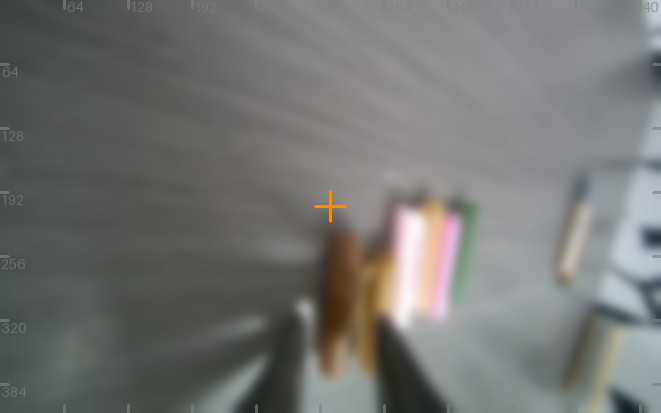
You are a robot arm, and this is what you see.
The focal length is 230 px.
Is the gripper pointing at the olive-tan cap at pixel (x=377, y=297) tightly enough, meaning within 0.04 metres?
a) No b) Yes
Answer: b) Yes
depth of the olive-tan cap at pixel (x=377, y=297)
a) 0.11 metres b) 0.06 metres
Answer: a) 0.11 metres
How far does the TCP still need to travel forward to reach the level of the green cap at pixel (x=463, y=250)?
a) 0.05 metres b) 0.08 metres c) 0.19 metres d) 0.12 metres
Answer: a) 0.05 metres
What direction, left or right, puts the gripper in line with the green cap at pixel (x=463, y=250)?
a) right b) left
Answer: a) right
